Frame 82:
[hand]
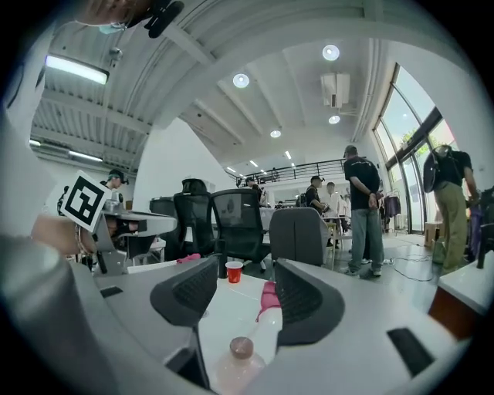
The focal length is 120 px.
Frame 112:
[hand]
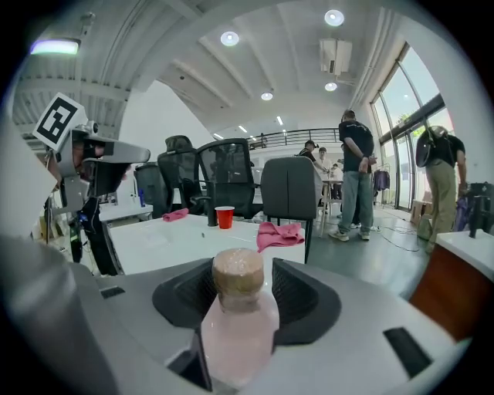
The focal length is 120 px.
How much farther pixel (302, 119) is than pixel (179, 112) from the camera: 2.27 m.
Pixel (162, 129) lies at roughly 1.99 m from the camera.
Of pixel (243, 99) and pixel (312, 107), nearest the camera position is pixel (312, 107).
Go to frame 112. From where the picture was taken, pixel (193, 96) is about 4.06 m away.
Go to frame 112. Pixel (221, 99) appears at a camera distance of 4.57 m.
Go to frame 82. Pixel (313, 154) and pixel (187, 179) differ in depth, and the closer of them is pixel (187, 179).
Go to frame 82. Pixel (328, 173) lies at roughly 4.84 m from the camera.
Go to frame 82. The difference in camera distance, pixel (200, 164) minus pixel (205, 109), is -0.87 m.
